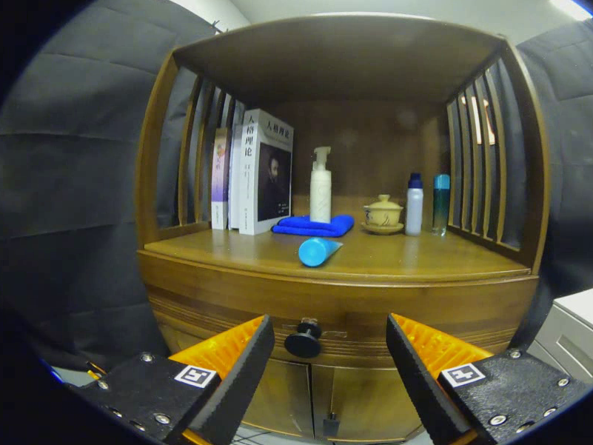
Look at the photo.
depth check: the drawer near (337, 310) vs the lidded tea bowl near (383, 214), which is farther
It's the lidded tea bowl.
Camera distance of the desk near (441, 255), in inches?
That's 11.3 inches.
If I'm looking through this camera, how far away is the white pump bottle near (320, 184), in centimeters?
Looks like 48.6 centimeters.
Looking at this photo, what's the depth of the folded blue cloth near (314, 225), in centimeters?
Its depth is about 44.9 centimeters.
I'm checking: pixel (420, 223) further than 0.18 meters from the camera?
Yep.
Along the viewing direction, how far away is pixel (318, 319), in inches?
It's 9.6 inches away.
